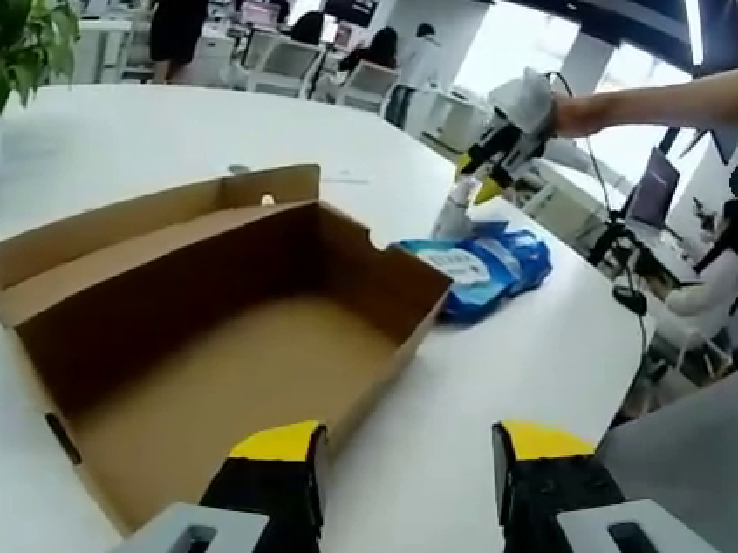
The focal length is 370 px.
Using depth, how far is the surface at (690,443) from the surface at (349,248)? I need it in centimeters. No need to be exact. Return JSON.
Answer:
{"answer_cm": 38}
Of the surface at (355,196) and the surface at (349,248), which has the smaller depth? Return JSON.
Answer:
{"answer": "surface at (349,248)"}
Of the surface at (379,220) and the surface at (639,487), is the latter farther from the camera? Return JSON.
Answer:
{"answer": false}
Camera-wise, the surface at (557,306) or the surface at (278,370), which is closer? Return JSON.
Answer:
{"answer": "surface at (278,370)"}
